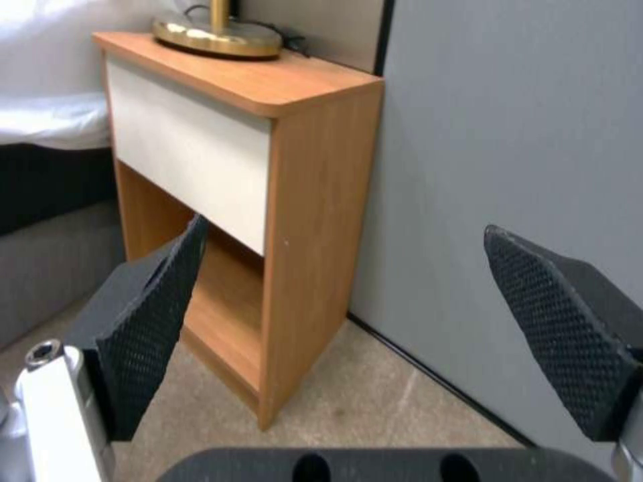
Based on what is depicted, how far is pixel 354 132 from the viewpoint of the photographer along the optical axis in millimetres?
555

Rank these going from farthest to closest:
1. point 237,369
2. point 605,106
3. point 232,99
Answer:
point 237,369 > point 605,106 > point 232,99

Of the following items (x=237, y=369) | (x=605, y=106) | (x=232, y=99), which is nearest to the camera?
(x=232, y=99)

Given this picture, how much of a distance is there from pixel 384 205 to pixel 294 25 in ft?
1.113

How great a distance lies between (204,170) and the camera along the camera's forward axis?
464 mm

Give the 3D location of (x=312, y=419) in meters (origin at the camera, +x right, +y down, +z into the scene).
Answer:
(-0.018, 0.252, 0.608)

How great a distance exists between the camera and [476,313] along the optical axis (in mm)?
606

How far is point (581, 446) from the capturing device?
55.4 cm

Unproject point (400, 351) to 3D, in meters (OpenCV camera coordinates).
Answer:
(0.179, 0.190, 0.741)

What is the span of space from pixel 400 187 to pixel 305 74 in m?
0.249

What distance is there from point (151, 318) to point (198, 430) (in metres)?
0.566

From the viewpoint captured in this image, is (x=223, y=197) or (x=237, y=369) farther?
(x=237, y=369)

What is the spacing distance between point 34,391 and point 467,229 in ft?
1.991

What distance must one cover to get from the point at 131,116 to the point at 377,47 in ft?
1.437

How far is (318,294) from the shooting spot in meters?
0.616

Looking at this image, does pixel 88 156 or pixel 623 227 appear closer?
pixel 623 227

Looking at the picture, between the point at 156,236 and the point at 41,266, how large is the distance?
209 mm

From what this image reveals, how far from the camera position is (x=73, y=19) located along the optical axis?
0.509 metres

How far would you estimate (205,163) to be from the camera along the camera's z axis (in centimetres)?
46.1

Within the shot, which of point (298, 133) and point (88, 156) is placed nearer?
point (298, 133)

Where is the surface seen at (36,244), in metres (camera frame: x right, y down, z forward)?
(-0.544, 0.005, 0.612)

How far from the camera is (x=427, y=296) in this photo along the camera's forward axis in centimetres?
66.1

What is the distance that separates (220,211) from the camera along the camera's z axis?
468 mm
